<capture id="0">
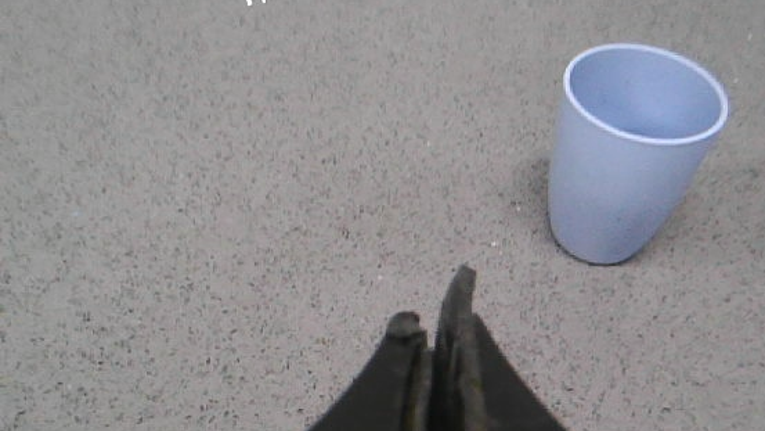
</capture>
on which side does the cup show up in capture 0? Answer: right
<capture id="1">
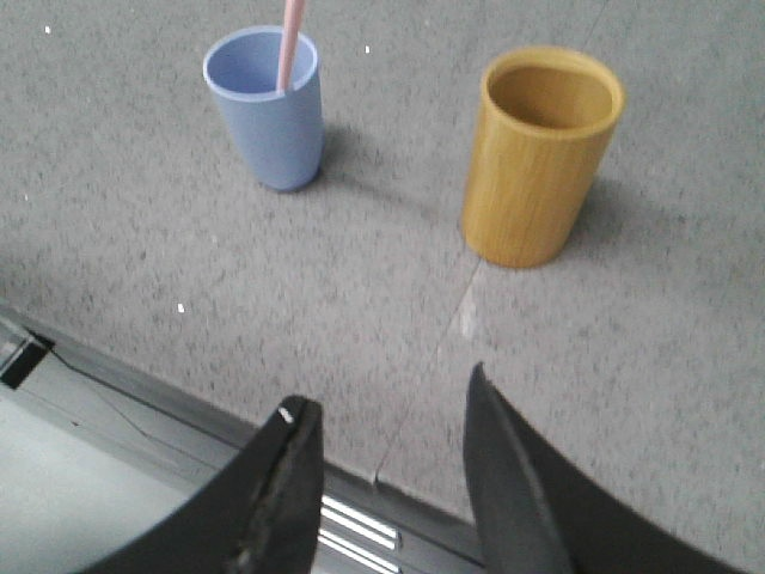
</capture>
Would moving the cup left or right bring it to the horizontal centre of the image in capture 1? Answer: right
